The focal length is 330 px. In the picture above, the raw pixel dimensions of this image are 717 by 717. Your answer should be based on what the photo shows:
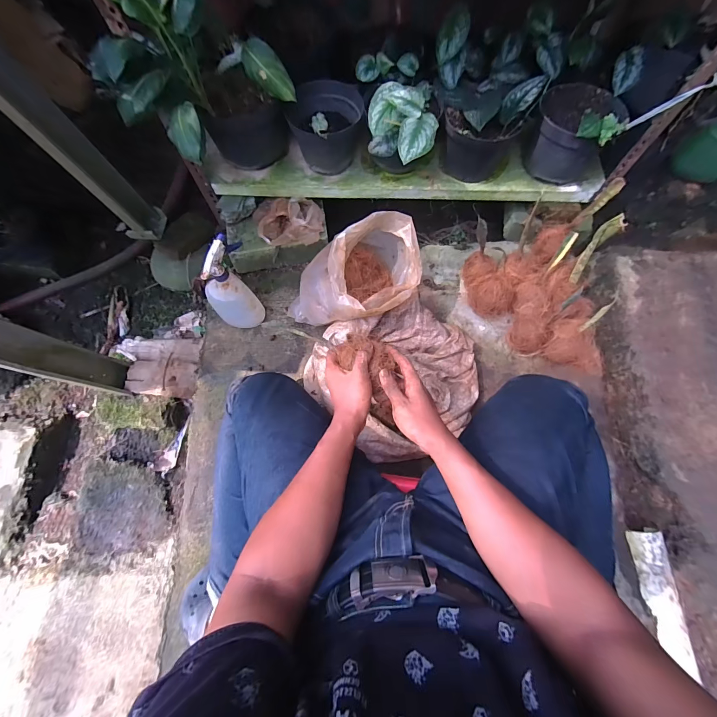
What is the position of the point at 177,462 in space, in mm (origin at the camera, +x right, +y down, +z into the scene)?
(-442, 254, 809)

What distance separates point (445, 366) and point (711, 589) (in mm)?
722

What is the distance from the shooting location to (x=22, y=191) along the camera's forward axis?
88.7 centimetres

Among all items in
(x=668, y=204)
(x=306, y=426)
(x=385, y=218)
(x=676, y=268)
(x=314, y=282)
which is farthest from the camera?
(x=668, y=204)

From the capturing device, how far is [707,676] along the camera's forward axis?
0.656 m

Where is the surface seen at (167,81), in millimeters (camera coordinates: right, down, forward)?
(-324, -470, 564)

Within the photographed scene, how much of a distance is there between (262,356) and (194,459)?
0.940ft

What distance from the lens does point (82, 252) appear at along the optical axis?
3.431 ft

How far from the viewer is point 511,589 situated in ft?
1.176

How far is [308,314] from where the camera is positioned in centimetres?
81.3

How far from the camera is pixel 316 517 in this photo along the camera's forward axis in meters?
0.399

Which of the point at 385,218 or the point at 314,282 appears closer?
the point at 385,218

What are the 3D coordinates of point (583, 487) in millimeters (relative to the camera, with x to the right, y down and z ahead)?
(336, 194, 498)

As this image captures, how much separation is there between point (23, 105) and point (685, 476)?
152.1 cm

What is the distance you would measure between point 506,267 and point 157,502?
0.999 m

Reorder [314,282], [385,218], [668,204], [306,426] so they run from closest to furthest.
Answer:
[306,426]
[385,218]
[314,282]
[668,204]

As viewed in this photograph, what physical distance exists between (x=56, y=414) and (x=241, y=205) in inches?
28.03

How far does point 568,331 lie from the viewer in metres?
0.758

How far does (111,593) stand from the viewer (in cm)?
69.7

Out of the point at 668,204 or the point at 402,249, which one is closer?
the point at 402,249

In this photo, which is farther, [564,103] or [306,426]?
[564,103]

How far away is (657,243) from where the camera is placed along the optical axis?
1.113m

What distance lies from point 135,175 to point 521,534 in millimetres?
1401
